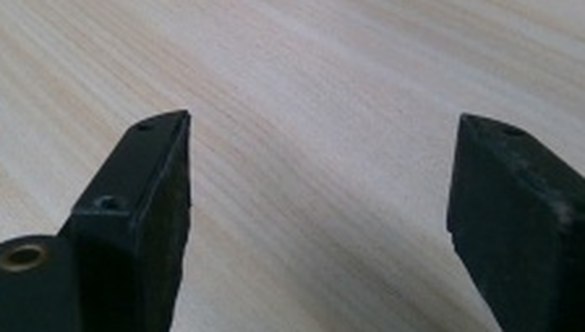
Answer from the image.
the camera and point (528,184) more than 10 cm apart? No.
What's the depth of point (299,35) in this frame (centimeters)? 15.5 cm.
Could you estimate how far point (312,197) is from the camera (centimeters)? 13.8 cm.
